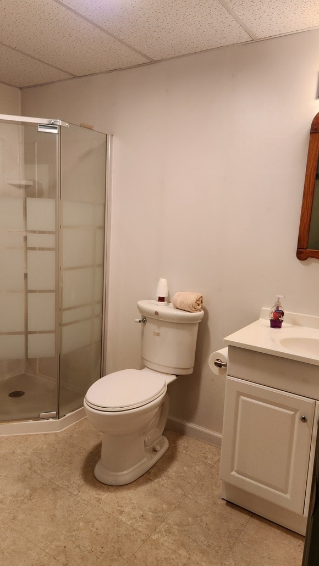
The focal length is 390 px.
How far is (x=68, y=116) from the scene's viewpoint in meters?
2.78

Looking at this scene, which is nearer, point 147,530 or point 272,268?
point 147,530

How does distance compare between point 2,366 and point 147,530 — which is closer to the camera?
point 147,530

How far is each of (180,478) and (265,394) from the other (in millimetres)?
752

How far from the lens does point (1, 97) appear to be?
2911mm

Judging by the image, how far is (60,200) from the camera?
2.35 metres

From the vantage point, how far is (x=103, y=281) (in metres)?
2.71

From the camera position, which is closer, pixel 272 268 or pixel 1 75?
pixel 272 268

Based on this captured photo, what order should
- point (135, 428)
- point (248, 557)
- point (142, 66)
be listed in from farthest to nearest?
point (142, 66) → point (135, 428) → point (248, 557)

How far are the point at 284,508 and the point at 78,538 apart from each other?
0.88m

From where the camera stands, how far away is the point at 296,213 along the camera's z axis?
195cm

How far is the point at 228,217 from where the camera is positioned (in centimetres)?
217

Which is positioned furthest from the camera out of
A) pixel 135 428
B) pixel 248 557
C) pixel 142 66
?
pixel 142 66

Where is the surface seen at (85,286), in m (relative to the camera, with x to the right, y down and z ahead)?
(-0.49, 0.02, 2.58)

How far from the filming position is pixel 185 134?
2.27m

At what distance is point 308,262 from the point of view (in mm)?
1935

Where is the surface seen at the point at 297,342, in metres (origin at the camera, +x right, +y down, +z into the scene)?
(0.65, 0.28, 1.83)

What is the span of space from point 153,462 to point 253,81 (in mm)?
2070

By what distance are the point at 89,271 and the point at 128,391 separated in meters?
0.96

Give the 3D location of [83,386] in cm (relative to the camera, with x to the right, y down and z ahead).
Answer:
(-52, 71, 267)

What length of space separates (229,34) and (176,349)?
5.39 ft

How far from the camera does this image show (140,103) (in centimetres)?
242

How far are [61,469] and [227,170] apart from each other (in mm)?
1827
